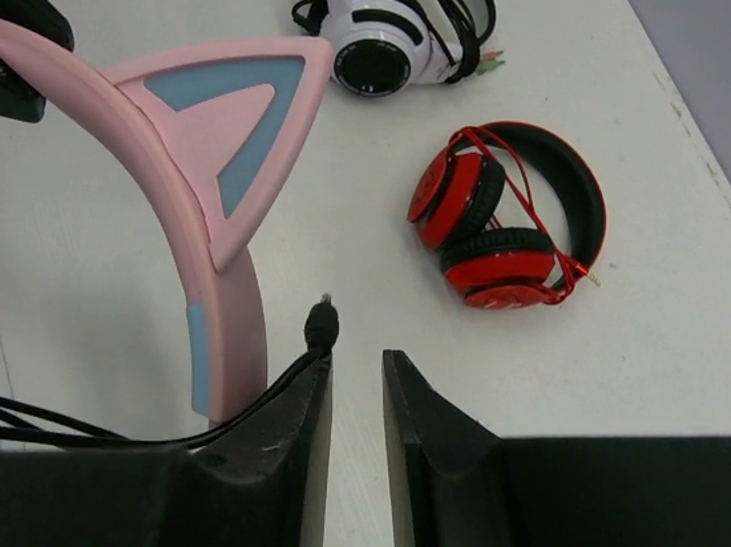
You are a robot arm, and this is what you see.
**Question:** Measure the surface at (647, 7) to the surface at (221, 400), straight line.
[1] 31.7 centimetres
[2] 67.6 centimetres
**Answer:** [2] 67.6 centimetres

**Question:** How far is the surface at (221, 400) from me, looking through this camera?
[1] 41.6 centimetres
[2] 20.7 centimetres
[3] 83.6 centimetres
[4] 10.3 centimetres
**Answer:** [4] 10.3 centimetres

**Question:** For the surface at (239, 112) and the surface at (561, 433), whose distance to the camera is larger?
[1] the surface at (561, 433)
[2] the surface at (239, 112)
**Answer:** [1] the surface at (561, 433)

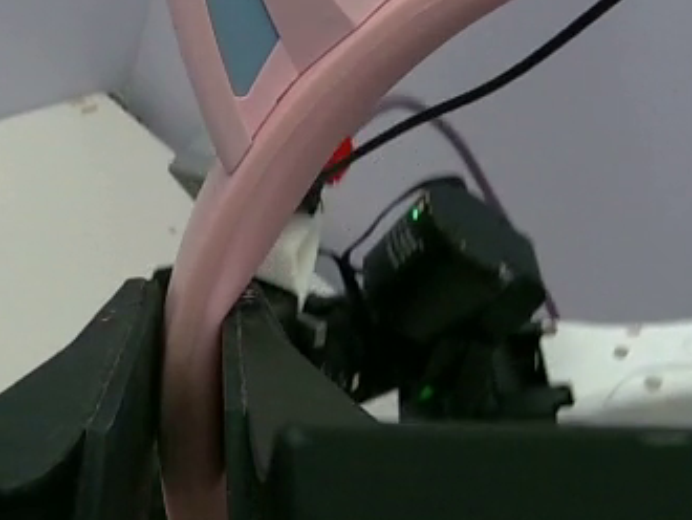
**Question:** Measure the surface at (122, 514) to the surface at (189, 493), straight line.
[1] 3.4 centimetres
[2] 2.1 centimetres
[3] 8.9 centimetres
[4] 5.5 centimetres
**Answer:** [1] 3.4 centimetres

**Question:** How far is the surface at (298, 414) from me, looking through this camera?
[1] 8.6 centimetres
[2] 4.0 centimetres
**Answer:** [1] 8.6 centimetres

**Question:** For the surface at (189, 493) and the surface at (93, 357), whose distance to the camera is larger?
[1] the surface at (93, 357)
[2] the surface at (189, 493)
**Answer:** [2] the surface at (189, 493)

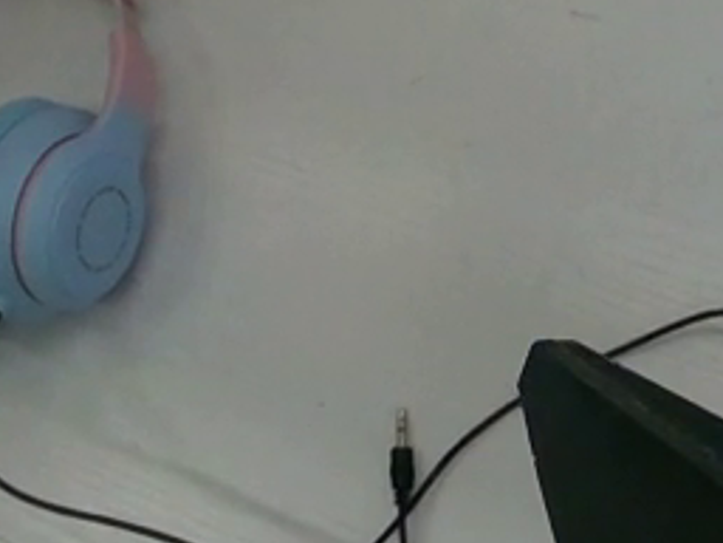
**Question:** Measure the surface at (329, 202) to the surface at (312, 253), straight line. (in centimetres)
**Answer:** 2.1 centimetres.

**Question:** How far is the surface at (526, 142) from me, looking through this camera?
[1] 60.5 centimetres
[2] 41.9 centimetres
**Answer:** [2] 41.9 centimetres

